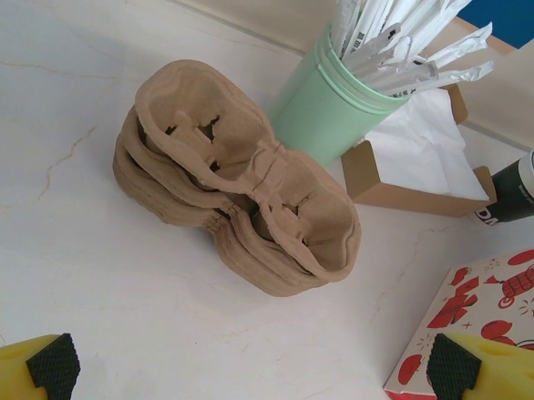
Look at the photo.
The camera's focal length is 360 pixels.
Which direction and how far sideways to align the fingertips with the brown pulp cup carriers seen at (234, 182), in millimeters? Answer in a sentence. In the left-right direction, the brown pulp cup carriers seen at (234, 182) is displaced from the claw by 10mm left.
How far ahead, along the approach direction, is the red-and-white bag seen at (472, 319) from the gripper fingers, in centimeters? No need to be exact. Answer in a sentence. The remaining forward travel before the fingers are even with the red-and-white bag seen at (472, 319) is 21cm.
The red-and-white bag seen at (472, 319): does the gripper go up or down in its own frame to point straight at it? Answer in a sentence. To aim directly at the red-and-white bag seen at (472, 319), the end effector must shift, in its own frame, down.
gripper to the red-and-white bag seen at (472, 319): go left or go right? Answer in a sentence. Horizontally, the red-and-white bag seen at (472, 319) is offset from the gripper to the right.
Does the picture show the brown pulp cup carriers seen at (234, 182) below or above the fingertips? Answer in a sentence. In the picture, the brown pulp cup carriers seen at (234, 182) is above the fingertips.
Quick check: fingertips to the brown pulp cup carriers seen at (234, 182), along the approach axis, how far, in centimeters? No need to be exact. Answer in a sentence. The brown pulp cup carriers seen at (234, 182) lies ahead of the gripper tips, along the gripper axis, by 17cm.
